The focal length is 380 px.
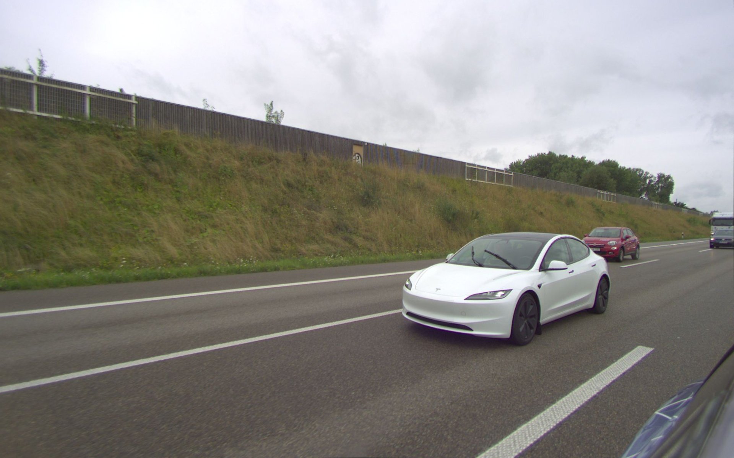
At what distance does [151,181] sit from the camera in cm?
1733

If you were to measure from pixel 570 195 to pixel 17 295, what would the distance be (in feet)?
188

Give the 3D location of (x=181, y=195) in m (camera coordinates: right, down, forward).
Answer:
(-8.34, -1.27, 17.50)

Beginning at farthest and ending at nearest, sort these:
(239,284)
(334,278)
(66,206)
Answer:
(66,206)
(334,278)
(239,284)

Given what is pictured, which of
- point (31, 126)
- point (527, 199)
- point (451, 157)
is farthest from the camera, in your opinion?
point (527, 199)

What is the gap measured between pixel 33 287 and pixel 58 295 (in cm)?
212

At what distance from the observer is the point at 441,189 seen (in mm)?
33785

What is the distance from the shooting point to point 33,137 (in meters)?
16.7

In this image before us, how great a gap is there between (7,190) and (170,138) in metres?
7.82

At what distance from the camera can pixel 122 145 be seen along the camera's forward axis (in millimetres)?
18766

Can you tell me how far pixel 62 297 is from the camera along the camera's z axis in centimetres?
776

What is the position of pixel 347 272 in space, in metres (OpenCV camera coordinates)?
(-0.46, 1.46, 12.00)

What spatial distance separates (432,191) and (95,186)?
2338 cm

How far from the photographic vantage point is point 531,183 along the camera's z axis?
5185 centimetres

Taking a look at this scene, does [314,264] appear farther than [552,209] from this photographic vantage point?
No

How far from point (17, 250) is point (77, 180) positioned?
4.50 m

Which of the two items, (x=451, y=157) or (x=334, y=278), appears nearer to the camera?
(x=334, y=278)

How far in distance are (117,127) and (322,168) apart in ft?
39.2

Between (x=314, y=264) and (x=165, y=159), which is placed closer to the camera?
(x=314, y=264)

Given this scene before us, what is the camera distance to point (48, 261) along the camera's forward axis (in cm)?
1175

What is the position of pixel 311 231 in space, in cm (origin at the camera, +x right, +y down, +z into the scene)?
(-252, 31, 1906)

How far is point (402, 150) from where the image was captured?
3520cm

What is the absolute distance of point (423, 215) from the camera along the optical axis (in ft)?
87.1
